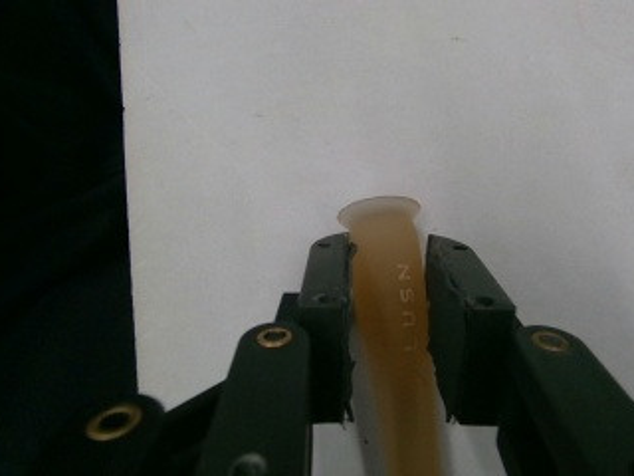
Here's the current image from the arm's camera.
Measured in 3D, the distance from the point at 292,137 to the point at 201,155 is 2.6 cm.
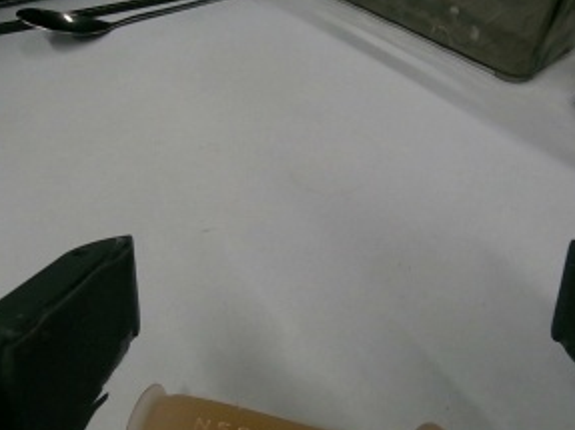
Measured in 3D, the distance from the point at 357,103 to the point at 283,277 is 9.7 cm.
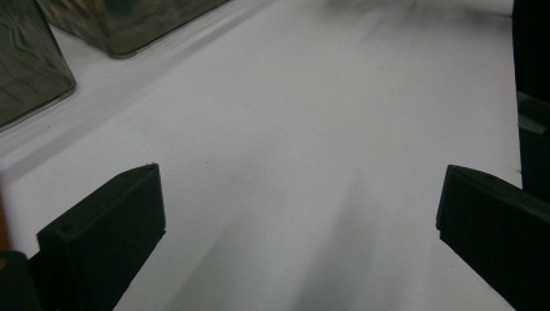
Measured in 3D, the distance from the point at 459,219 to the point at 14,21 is 19.0 cm.
